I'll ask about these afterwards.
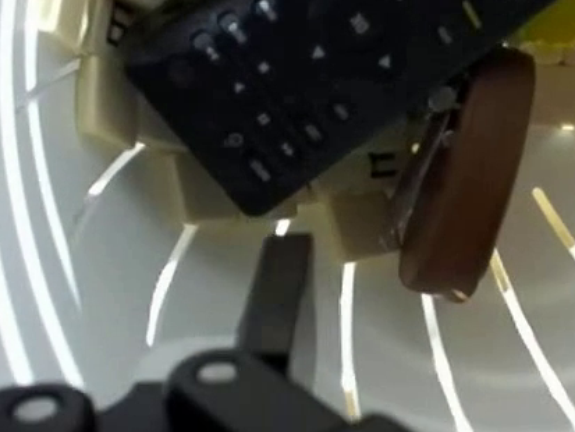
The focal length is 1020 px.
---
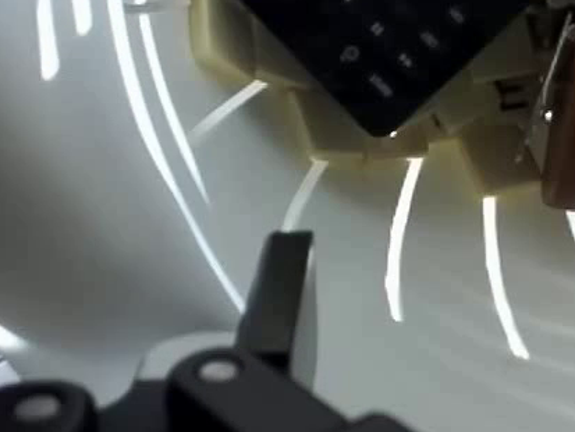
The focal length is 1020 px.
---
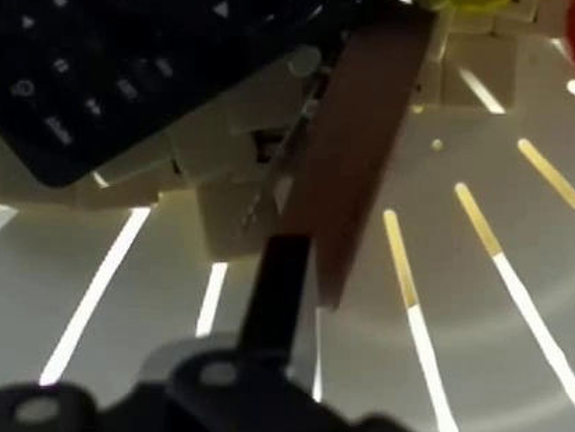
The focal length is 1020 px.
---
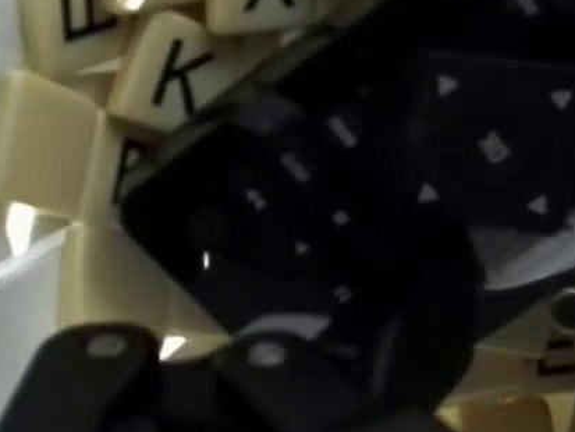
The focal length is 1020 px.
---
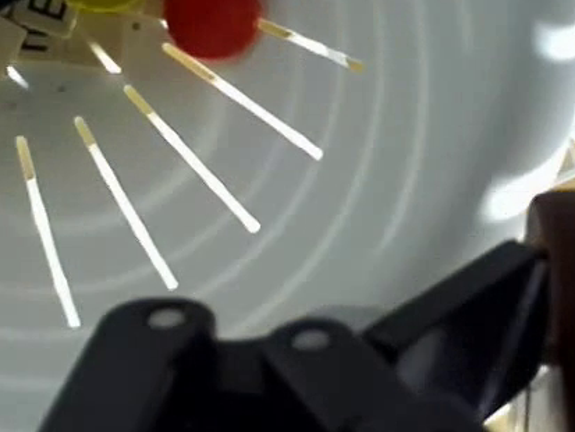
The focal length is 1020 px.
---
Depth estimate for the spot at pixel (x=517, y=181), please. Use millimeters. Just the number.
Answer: 244
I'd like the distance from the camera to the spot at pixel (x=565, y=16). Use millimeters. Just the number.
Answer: 225
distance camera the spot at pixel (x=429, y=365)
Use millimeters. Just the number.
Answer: 125
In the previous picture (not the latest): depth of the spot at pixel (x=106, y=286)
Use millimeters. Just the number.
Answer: 165
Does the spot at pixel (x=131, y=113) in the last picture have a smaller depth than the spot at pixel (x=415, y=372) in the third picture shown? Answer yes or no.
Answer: No.
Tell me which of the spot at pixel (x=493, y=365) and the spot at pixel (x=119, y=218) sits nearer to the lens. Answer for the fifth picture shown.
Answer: spot at pixel (x=493, y=365)
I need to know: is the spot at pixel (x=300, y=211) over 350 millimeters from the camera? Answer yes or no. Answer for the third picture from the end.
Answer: No.
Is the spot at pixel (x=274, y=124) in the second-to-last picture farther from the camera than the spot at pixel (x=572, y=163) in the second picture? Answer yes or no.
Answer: No.
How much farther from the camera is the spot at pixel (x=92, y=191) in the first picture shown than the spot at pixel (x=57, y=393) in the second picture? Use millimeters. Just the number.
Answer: 123
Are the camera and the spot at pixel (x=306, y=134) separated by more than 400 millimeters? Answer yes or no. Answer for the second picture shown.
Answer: No.
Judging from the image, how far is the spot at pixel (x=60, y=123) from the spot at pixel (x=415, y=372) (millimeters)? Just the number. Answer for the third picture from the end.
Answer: 98
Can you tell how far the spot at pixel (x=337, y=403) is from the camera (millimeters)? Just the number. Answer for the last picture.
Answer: 109
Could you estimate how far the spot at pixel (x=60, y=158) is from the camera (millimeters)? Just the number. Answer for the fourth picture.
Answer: 158
